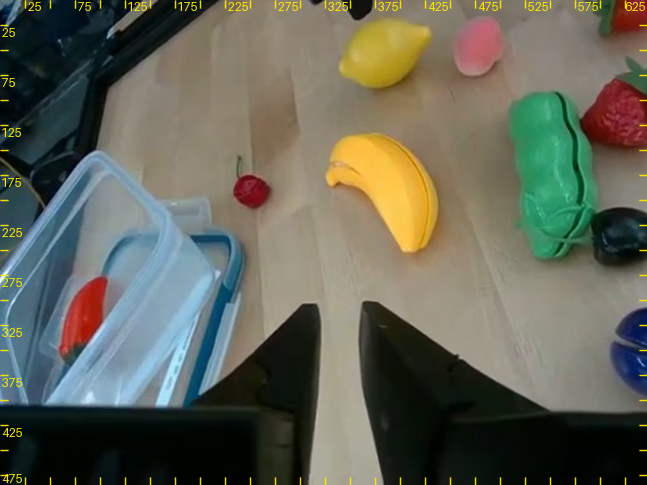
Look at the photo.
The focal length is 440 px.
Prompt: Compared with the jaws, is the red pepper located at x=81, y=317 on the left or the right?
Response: Left.

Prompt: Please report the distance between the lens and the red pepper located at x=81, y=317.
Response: 34.4 cm.

